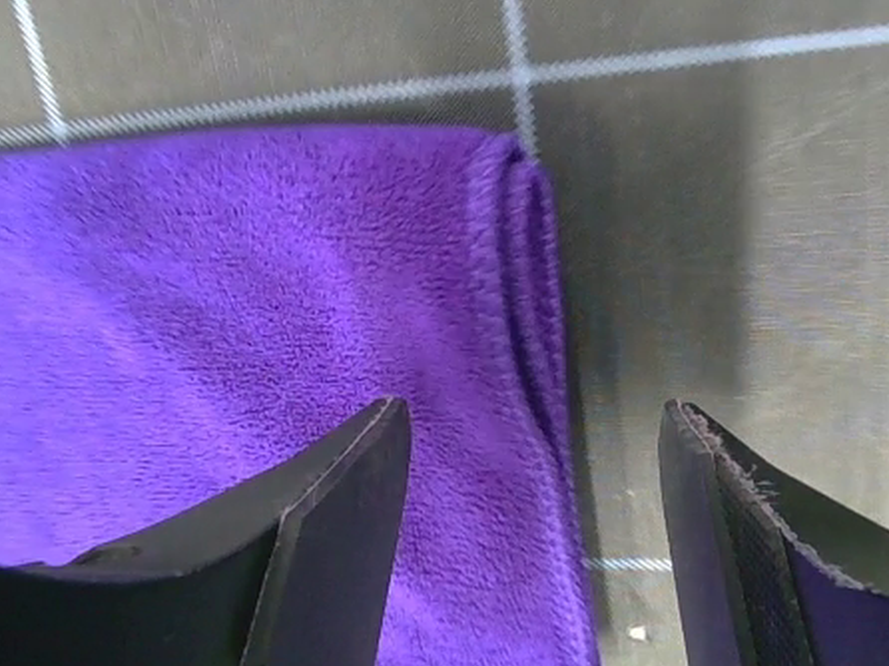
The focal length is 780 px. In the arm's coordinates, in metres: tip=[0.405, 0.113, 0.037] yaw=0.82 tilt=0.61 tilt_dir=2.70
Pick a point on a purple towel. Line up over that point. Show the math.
Purple towel: pixel (146, 318)
Spot straight below the gripper: (536, 410)
Gap right in the image ~ -0.084 m
Gap up in the image ~ 0.014 m
Image right, in the arm's axes = (cos(yaw), sin(yaw)) = (cos(0.82), sin(0.82)) = (0.682, 0.731)
Image up, in the arm's axes = (-sin(yaw), cos(yaw)) = (-0.731, 0.682)
Move = gap right * image right + gap up * image up = -0.084 * (0.682, 0.731) + 0.014 * (-0.731, 0.682) = (-0.068, -0.052) m
Target = tip + move = (0.405, 0.113) + (-0.068, -0.052) = (0.337, 0.061) m
Length of the move = sqrt((-0.068)**2 + (-0.052)**2) = 0.086 m
Lined up to begin with (within 0.02 m)? 0.086 >= 0.02, so no
